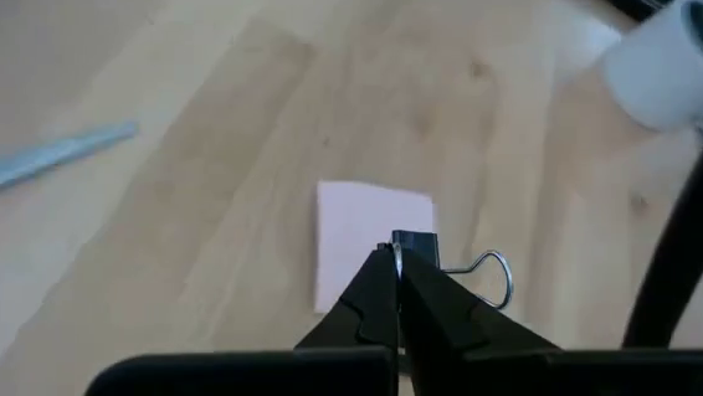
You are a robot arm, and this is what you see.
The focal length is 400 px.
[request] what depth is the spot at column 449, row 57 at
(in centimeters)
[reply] Roughly 31.4 centimeters from the viewpoint.
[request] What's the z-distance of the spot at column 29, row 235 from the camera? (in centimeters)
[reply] Looks like 17.7 centimeters.
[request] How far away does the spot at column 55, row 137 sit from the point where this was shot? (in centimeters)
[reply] The camera is 19.6 centimeters from the spot at column 55, row 137.
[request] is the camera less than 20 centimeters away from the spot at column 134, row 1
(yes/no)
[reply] no
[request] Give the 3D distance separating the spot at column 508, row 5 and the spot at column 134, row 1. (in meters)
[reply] Looks like 0.312 meters.
